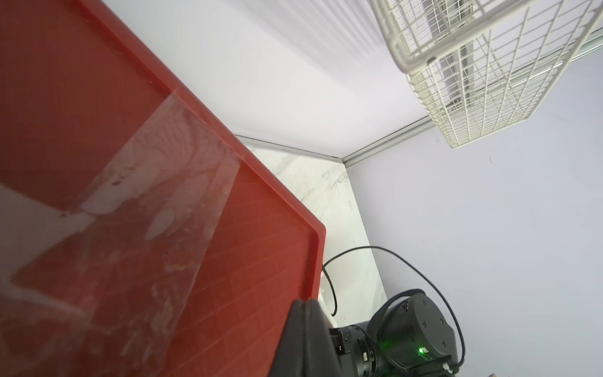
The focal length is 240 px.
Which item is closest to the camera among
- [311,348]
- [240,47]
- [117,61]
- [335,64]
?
[311,348]

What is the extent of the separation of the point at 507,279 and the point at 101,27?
87.1 centimetres

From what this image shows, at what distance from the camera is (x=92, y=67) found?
102 mm

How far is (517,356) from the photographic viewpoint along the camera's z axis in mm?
630

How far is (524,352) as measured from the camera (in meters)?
0.62

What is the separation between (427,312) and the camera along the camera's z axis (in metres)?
0.27

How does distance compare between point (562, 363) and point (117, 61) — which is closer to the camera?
point (117, 61)

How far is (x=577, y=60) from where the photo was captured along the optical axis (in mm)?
546

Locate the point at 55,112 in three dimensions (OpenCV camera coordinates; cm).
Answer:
(-9.1, -2.6, 9.1)

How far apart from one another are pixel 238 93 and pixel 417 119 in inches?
22.52

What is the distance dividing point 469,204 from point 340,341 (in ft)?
2.06

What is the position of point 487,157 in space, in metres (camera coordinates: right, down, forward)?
(0.509, -0.080, 0.653)

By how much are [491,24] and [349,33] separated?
27.2 cm

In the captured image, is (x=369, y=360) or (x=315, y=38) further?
(x=315, y=38)

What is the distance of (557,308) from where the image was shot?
58.3cm

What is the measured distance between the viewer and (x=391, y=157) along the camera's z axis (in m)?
0.80

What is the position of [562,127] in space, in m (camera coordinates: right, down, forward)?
(0.629, -0.138, 0.565)

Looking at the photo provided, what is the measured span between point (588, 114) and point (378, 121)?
469 millimetres

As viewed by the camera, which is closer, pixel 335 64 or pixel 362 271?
pixel 335 64

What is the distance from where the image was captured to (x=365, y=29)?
1.064ft

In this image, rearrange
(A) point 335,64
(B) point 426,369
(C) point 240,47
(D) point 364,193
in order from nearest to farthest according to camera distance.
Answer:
(B) point 426,369 → (C) point 240,47 → (A) point 335,64 → (D) point 364,193

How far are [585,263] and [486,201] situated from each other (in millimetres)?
221

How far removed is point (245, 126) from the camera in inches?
18.27
